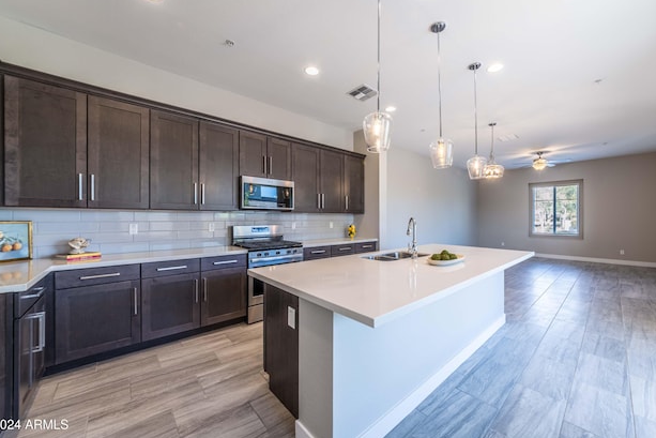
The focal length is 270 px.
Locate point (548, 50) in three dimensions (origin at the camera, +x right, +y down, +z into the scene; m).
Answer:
(2.10, -1.60, 2.50)

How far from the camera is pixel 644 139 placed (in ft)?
17.4

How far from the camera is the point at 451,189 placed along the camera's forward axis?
8.15 meters

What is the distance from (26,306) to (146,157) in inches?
60.6

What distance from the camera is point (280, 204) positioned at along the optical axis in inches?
149

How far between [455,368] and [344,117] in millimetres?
3679

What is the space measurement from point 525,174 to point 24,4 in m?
10.7

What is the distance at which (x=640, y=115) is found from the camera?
13.2 feet

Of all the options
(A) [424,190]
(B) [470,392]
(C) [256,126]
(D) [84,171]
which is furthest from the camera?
(A) [424,190]

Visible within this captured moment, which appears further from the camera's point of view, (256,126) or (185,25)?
(256,126)

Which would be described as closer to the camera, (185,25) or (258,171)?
(185,25)

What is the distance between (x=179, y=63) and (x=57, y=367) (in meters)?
3.02

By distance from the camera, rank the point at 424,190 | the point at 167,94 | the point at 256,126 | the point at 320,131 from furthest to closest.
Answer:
the point at 424,190, the point at 320,131, the point at 256,126, the point at 167,94

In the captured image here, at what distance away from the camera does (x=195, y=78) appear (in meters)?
3.26

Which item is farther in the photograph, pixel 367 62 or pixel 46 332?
pixel 367 62

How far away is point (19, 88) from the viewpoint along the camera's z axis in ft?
7.11

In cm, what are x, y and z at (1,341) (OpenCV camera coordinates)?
(-179, 67, 153)

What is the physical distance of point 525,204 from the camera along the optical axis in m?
8.42

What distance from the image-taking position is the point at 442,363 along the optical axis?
218 cm

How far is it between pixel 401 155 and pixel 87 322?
6094 mm

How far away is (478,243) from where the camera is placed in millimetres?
9451

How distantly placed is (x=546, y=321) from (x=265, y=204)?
381 cm

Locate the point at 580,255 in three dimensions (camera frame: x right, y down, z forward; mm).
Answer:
(7197, 1032, 7479)
